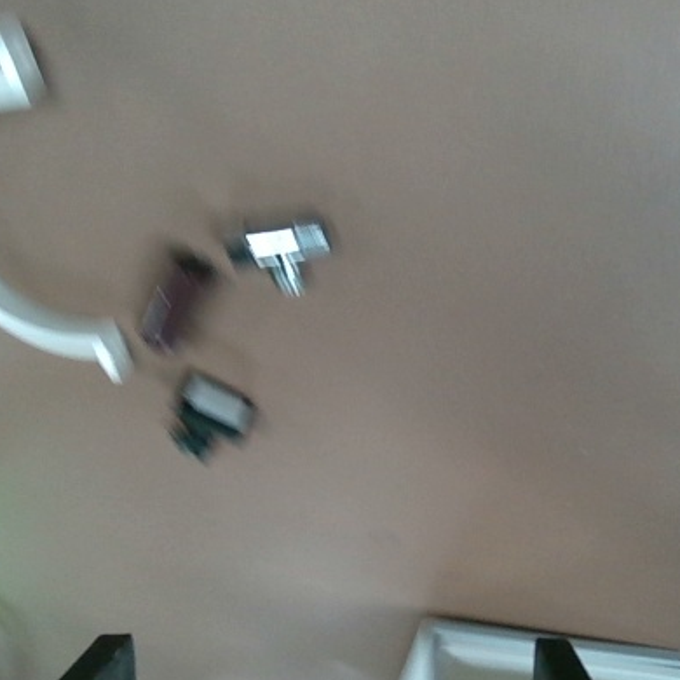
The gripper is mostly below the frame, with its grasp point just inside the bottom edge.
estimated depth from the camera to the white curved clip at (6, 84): 0.345 m
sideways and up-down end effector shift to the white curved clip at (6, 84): Left by 0.181 m, up by 0.218 m
